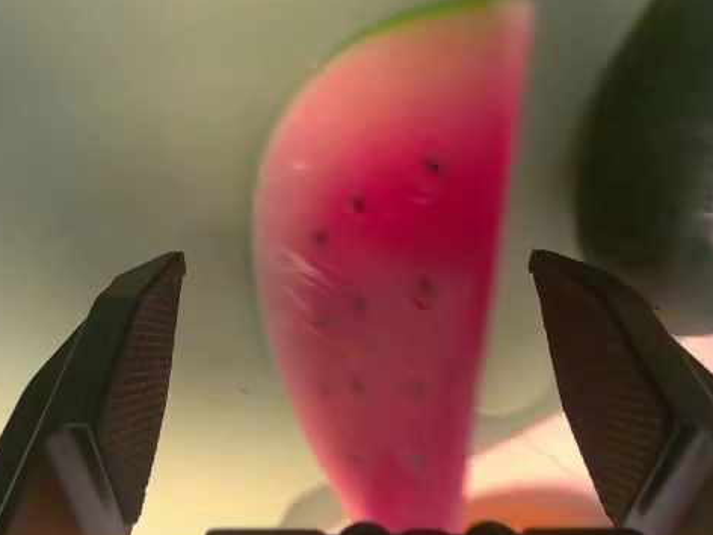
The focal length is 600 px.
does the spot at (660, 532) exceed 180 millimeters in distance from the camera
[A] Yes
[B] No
B
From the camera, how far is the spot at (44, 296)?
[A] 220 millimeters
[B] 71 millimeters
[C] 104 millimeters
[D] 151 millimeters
D
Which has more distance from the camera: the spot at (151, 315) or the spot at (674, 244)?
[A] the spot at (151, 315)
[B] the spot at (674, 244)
B
